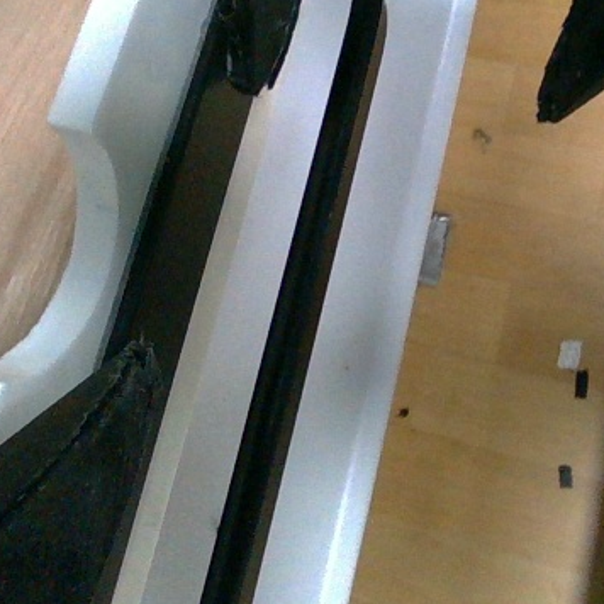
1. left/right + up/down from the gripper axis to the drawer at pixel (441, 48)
The sideways and vertical offset from the gripper's axis to the drawer at pixel (441, 48) is 1.3 inches right and 1.0 inches down.
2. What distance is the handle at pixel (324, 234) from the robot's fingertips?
From the fingertips, the distance to the handle at pixel (324, 234) comes to 1.6 inches.
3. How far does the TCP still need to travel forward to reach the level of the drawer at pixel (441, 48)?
Only counting the approach direction, the drawer at pixel (441, 48) is forward of the fingertip plane by 9.4 inches.
